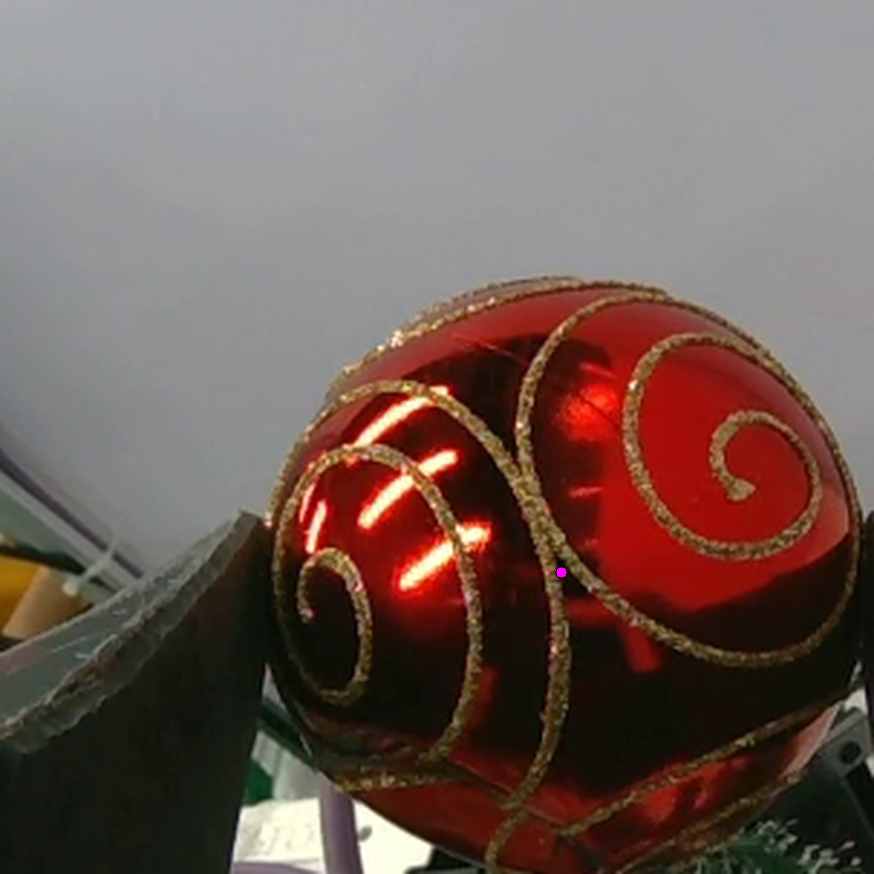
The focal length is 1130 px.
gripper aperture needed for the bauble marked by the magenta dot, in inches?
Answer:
2.7
